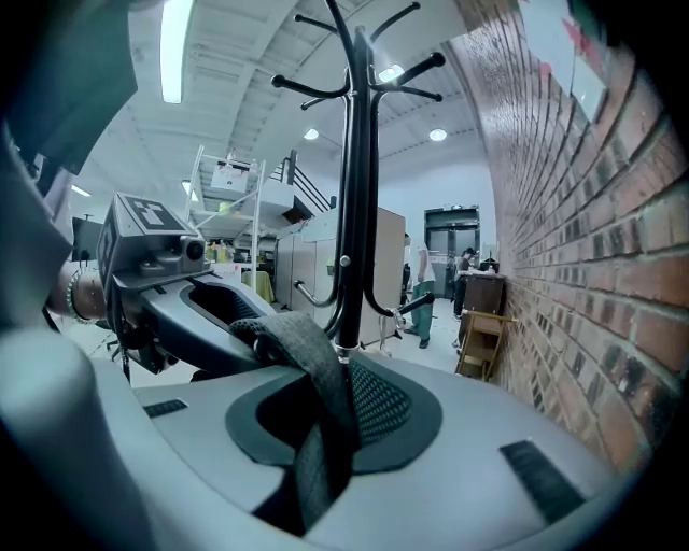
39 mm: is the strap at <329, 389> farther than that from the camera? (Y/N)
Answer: Y
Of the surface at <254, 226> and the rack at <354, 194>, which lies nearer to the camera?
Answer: the rack at <354, 194>
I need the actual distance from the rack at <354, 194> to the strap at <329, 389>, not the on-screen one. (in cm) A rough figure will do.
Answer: 19 cm
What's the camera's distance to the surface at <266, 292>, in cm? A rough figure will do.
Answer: 252 cm
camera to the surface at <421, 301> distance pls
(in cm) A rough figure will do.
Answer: 24 cm
